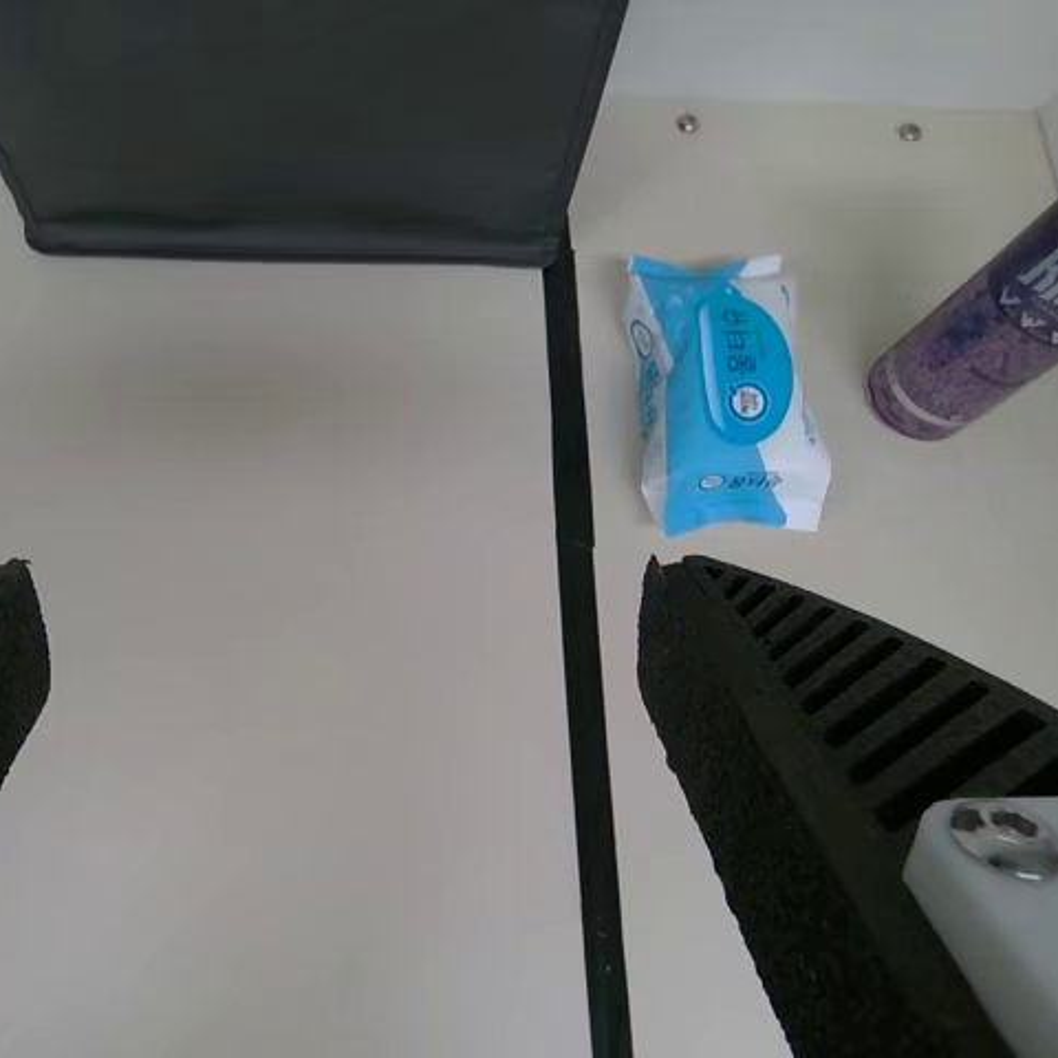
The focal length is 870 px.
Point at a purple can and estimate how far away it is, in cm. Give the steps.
Position in the image: (1032, 307)
Edges: (977, 274), (1056, 363)
Size in the image = sqrt((1056 - 977)^2 + (363 - 274)^2) = 119 px
True size: about 5.2 cm
Distance from the camera = focal length * true size / size in the image = 870 * 5.2 / 119 = 38.0 cm
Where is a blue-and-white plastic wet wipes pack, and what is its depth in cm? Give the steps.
Position in the image: (735, 452)
Edges: (717, 270), (740, 521)
Size in the image = sqrt((740 - 717)^2 + (521 - 270)^2) = 252 px
True size: about 12.8 cm
Distance from the camera = focal length * true size / size in the image = 870 * 12.8 / 252 = 44.2 cm
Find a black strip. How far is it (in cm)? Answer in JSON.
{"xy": [607, 979], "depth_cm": 37.8}
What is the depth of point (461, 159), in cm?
42.3
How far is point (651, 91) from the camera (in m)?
0.537
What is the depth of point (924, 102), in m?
0.543
